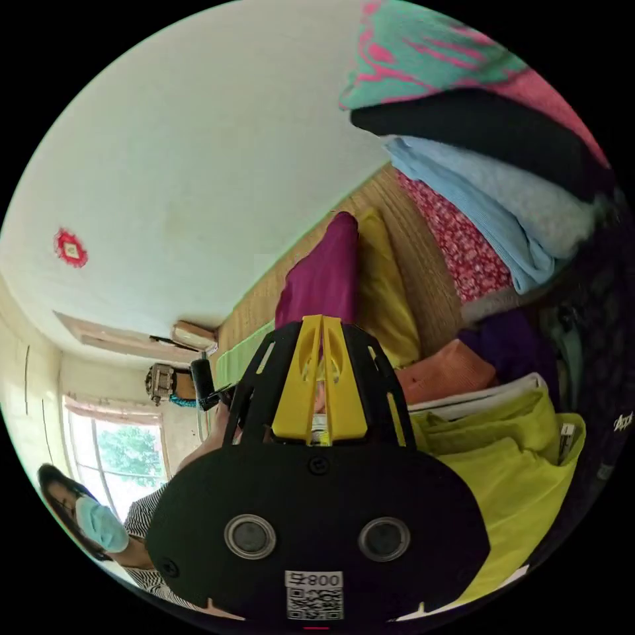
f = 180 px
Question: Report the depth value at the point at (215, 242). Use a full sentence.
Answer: The distance between the lens and the point at (215, 242) is 67.8 cm.

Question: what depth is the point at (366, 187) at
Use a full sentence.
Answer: Seen from the camera, the point at (366, 187) lies at a depth of 50.8 cm.

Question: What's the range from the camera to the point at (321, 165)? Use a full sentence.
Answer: The z-distance from the camera to the point at (321, 165) is 45.6 cm.

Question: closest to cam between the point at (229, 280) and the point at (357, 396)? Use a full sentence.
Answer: Of the point at (229, 280) and the point at (357, 396), the shallower in depth is the point at (357, 396).

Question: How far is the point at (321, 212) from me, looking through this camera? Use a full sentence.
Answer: Measured from the camera, the point at (321, 212) is 63.2 cm away.

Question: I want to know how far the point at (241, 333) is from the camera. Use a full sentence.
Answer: In camera coordinates, the point at (241, 333) has a depth of 101.2 cm.

